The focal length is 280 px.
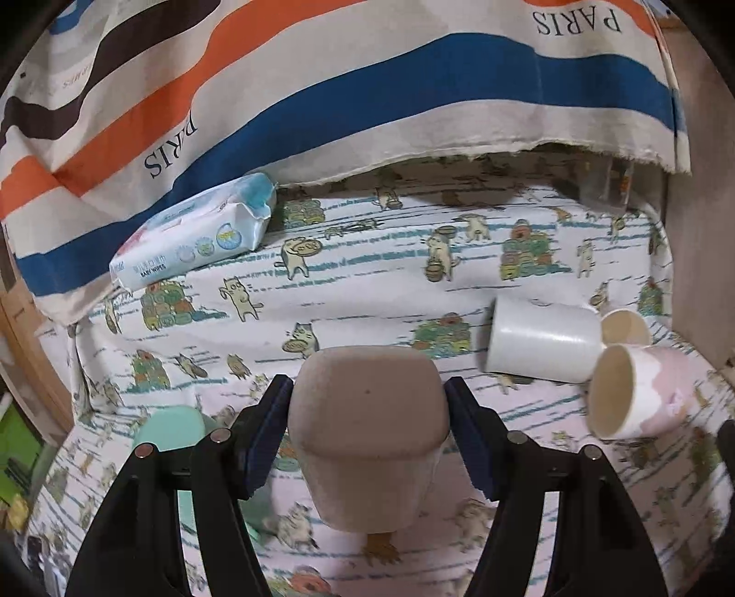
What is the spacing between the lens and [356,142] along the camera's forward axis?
25.0 cm

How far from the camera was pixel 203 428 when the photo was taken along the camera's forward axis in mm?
152

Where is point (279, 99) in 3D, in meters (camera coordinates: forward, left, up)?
(0.218, 0.087, 0.208)

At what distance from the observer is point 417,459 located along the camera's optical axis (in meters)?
0.091

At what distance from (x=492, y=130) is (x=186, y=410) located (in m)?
0.317

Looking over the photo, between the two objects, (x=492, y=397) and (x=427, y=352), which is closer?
(x=492, y=397)

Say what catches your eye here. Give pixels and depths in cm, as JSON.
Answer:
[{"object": "beige-brown cup", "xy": [368, 427], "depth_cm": 9.4}, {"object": "mint-green cup", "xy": [170, 427], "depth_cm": 15.1}]

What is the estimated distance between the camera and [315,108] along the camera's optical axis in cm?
22.4

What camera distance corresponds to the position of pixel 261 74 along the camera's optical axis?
199 millimetres

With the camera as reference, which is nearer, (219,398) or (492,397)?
(492,397)

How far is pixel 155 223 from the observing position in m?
0.255

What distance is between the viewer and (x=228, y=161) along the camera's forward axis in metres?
0.271

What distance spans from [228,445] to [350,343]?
0.236 metres

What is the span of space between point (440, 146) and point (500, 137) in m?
0.054

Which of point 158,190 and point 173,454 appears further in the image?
point 158,190

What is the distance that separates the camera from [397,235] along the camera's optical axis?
24.7 centimetres

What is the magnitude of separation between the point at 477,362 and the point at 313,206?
263 millimetres

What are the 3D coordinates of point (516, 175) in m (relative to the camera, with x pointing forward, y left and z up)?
(0.347, -0.226, 0.197)
